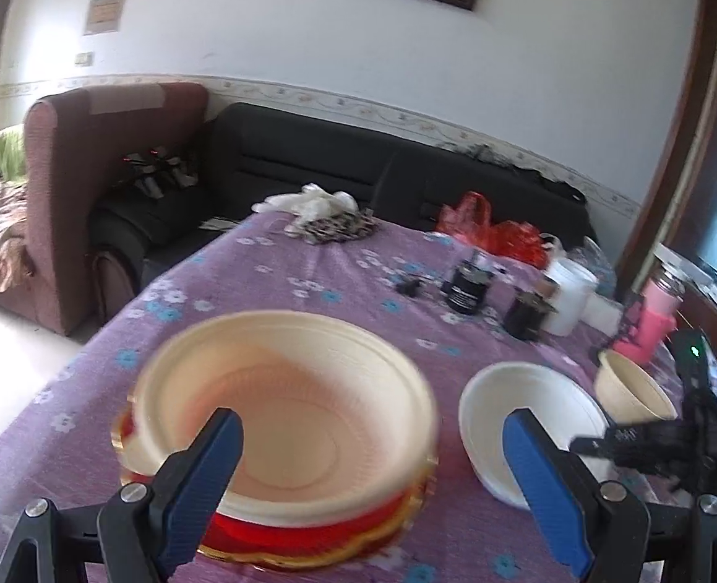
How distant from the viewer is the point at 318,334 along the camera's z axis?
222 millimetres

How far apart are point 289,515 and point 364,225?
2.033 ft

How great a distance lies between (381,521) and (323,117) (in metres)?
1.77

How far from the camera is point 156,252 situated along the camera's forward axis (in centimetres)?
116.3

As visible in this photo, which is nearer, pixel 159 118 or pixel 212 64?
pixel 159 118

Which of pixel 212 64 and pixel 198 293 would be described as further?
pixel 212 64

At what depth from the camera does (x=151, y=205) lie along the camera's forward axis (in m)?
1.16

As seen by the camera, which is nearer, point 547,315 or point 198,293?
point 198,293

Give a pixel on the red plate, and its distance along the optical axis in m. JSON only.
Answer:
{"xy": [312, 535], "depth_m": 0.122}

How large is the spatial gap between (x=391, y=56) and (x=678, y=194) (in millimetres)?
1460

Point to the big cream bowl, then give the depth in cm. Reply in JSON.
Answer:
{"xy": [288, 416], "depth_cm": 19.7}

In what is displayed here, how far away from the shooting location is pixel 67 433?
0.20 m

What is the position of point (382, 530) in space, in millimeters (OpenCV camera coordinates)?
(9, 98, 133)

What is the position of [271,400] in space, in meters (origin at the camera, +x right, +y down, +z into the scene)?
(-0.049, 0.060, 0.201)

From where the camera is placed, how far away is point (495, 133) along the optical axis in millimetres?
1602

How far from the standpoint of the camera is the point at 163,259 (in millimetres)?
1142

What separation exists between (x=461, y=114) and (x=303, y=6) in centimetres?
91.9

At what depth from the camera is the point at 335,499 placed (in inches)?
4.80

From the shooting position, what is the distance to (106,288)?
120.5 cm
